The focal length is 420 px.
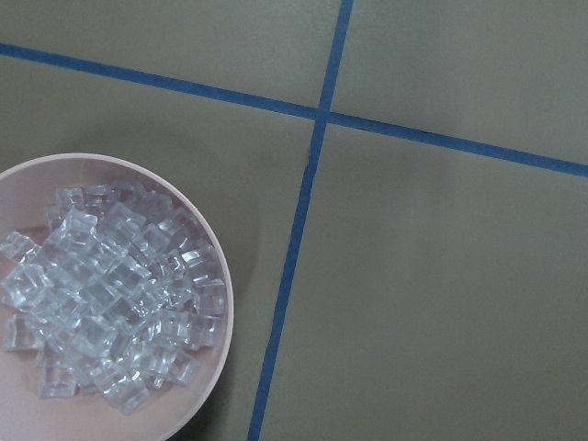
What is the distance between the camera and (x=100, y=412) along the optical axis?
0.32 m

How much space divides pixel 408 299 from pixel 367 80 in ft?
0.63

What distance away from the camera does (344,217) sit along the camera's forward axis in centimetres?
36.8

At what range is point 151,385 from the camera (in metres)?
0.32

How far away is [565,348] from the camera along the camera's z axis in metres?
0.37

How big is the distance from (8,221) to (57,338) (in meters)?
0.09

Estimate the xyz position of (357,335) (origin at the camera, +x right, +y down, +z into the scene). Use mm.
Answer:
(54, 101, 368)

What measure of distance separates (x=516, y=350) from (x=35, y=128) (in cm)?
46.0

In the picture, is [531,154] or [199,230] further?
[531,154]

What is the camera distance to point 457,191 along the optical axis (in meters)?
0.37

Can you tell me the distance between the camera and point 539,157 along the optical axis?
14.49 inches

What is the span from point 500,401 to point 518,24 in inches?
12.91

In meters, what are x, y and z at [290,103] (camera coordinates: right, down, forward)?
(-0.004, -0.100, 0.368)

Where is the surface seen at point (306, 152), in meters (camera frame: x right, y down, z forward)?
(0.010, -0.057, 0.368)

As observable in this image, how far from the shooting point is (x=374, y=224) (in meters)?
0.37

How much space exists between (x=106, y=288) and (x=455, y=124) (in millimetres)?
313

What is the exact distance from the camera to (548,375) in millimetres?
368

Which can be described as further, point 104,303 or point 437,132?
point 437,132

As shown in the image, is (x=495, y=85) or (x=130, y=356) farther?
(x=495, y=85)

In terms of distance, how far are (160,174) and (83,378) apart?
0.563ft

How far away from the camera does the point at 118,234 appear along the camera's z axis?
0.31 meters
